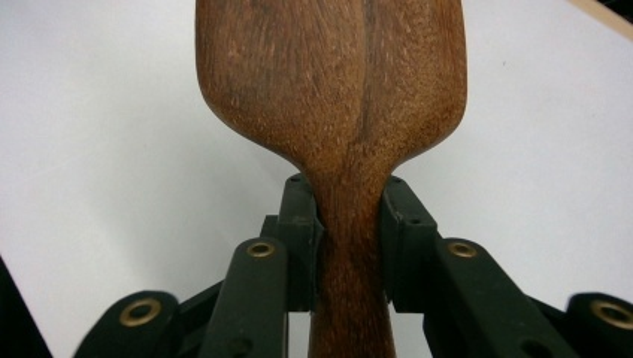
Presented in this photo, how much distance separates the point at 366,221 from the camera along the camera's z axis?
0.088 metres

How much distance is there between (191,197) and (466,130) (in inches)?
7.50

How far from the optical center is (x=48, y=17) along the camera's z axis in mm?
215

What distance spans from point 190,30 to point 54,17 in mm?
86

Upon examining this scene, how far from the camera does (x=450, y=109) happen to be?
96 mm

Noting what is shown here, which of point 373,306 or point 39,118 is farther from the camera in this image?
point 39,118

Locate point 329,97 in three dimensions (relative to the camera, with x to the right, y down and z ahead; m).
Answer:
(0.004, -0.023, 0.090)

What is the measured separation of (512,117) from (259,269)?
0.253m

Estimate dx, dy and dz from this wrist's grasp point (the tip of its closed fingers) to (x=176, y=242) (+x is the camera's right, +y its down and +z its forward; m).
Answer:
(-0.080, 0.024, 0.053)

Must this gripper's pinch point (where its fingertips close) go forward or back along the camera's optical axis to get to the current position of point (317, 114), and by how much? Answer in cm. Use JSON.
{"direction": "back", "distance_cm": 2.2}

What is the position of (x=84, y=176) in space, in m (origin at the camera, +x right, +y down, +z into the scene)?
(-0.123, -0.001, 0.171)

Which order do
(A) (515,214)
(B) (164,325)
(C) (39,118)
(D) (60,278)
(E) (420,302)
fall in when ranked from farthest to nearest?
(A) (515,214) > (C) (39,118) > (D) (60,278) > (E) (420,302) > (B) (164,325)

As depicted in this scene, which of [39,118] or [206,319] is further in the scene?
[39,118]

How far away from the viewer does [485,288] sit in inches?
2.34

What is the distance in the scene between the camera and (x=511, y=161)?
0.743 feet

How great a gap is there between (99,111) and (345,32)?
169 mm

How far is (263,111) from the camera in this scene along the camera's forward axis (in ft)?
0.297

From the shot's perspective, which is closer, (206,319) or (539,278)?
(206,319)

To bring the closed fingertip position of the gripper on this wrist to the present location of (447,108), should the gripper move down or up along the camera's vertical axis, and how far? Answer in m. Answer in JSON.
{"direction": "up", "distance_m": 0.029}

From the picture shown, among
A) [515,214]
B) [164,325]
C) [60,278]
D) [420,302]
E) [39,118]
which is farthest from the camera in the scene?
[515,214]

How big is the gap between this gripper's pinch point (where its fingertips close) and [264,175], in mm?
87

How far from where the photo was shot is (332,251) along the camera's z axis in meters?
0.086

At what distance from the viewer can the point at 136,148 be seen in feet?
0.603

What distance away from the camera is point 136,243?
0.529 ft

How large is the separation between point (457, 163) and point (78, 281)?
225 millimetres

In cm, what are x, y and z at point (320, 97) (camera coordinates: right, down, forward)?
(0.1, -2.3, 9.0)
